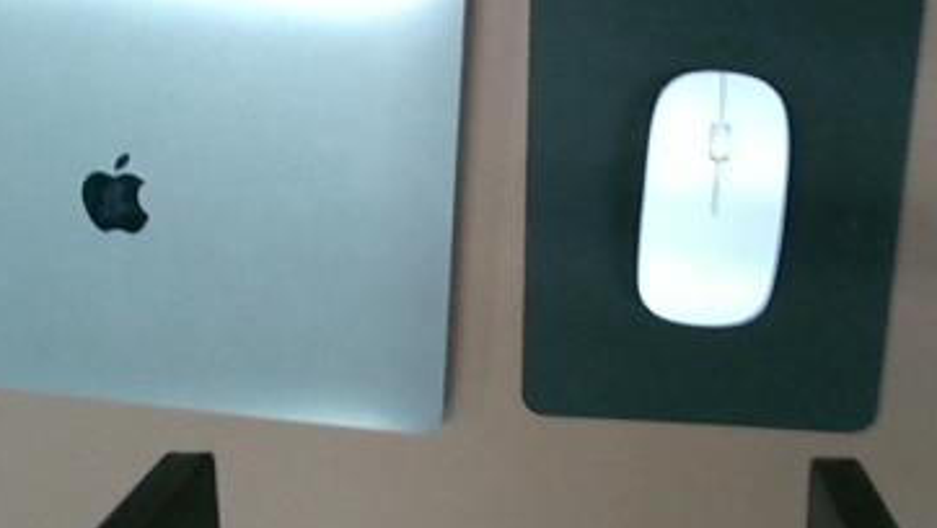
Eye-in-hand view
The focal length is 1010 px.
Let me know the length of the mouse. In inches, please. No need to be exact. Just the number.
4
the mouse broader than 1.7 inches
yes
What's the depth of the laptop in this frame in inches? No need to be exact. Just the number.
17
Give the depth of the mouse relative to the camera. In inches, please. No need to be exact. Just the number.
16
